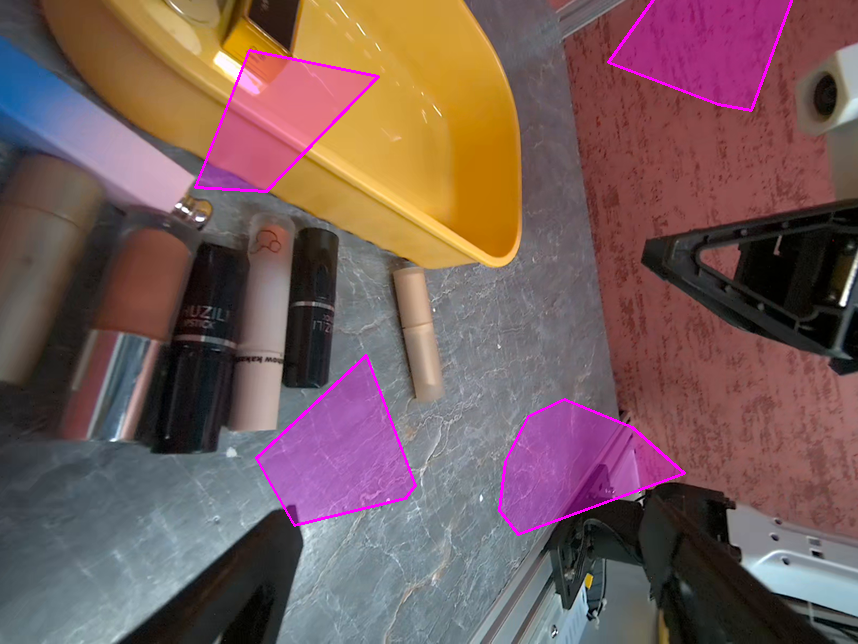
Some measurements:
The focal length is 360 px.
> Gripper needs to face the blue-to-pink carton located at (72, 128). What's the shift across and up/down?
13 cm to the left and 9 cm up to line up with the blue-to-pink carton located at (72, 128).
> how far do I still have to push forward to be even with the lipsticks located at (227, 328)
The lipsticks located at (227, 328): 7 cm.
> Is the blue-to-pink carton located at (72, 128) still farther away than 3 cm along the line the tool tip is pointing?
yep
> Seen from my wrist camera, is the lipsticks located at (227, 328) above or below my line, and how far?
2 cm up in the tool frame.
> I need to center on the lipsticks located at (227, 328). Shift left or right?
Should be left.
